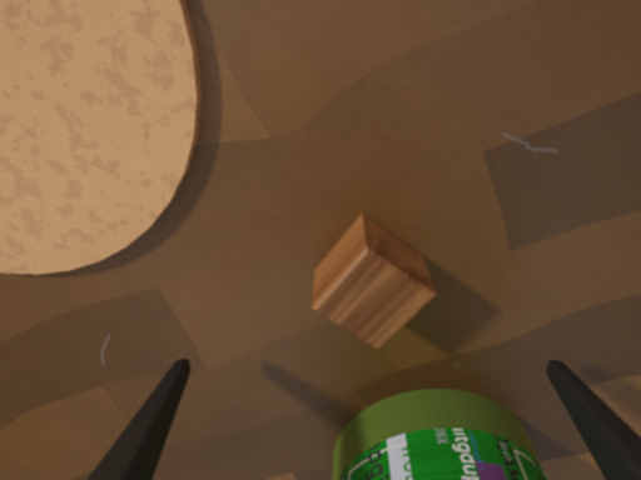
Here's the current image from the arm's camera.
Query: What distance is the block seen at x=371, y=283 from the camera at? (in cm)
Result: 10.1
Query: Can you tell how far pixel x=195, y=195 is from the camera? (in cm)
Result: 11.5
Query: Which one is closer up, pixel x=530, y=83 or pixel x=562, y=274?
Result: pixel x=530, y=83
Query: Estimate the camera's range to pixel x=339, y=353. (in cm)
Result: 13.6
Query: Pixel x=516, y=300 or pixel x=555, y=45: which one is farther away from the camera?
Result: pixel x=516, y=300
